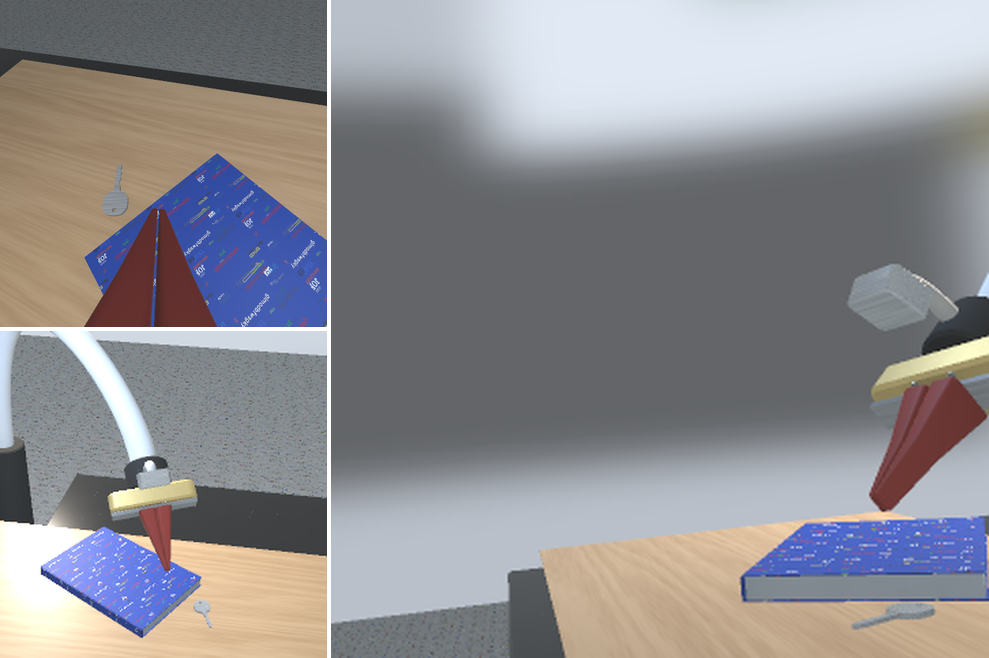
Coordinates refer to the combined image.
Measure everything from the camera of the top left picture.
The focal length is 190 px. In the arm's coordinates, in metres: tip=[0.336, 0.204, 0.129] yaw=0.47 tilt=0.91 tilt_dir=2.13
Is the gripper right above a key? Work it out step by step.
Key: pixel (116, 198)
Where the gripper would land if lowered straight down: (163, 231)
Offset right in the picture ≈ -0.047 m
Offset up in the picture ≈ 0.033 m
Picture right, in the arm's axes = (cos(yaw), sin(yaw)) = (cos(0.47), sin(0.47)) = (0.892, 0.453)
Picture up, in the arm's axes = (-sin(yaw), cos(yaw)) = (-0.453, 0.892)
Move = offset right * picture right + offset up * picture up = -0.047 * (0.892, 0.453) + 0.033 * (-0.453, 0.892) = (-0.057, 0.008) m
New position = tip + move = (0.336, 0.204) + (-0.057, 0.008) = (0.279, 0.212) m
Distance to move = sqrt((-0.057)^2 + 0.008^2) = 0.058 m
Lined up (within 0.02 m)? 0.058 >= 0.02, so no
